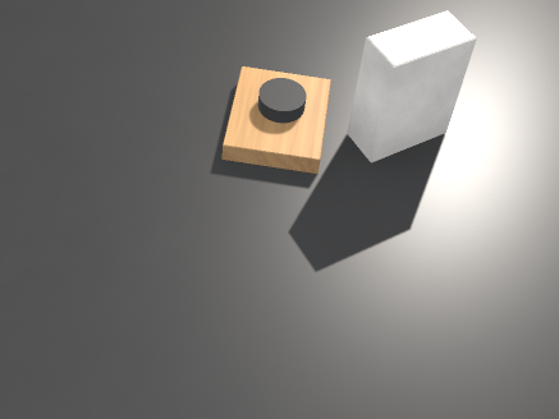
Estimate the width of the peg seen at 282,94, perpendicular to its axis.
3.2 cm.
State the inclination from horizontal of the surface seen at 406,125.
90 deg.
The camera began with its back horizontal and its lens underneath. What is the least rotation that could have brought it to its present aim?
38 deg.
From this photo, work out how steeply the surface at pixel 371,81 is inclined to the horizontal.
90 deg.
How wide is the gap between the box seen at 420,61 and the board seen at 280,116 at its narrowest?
1.6 cm.
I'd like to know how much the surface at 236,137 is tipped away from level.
0 deg.
